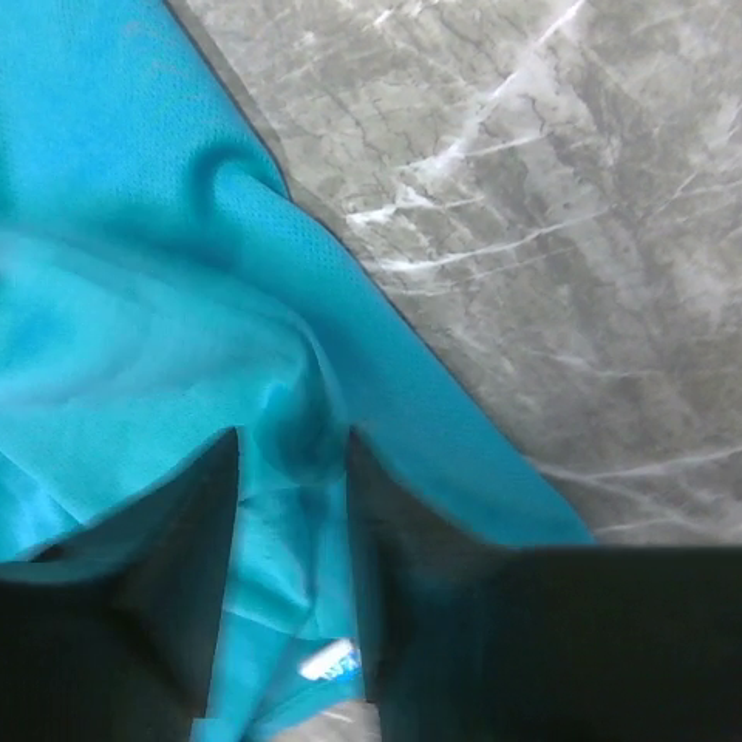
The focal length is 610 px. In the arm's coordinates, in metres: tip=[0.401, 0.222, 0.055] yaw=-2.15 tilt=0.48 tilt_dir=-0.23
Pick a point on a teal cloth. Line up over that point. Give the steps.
Teal cloth: at (71, 279)
Spot straight below the gripper: (309, 399)
Error right in the picture ≈ -0.066 m
Error up in the picture ≈ 0.032 m
Picture right, in the arm's axes = (cos(yaw), sin(yaw)) = (cos(-2.15), sin(-2.15)) = (-0.547, -0.837)
Picture up, in the arm's axes = (-sin(yaw), cos(yaw)) = (0.837, -0.547)
Move = error right × picture right + error up × picture up = -0.066 × (-0.547, -0.837) + 0.032 × (0.837, -0.547) = (0.063, 0.038) m
Target = tip + move = (0.401, 0.222) + (0.063, 0.038) = (0.464, 0.260) m
Length of the move = √(0.063² + 0.038²) = 0.074 m
Lined up to begin with (within 0.02 m)? 0.074 ≥ 0.02, so no
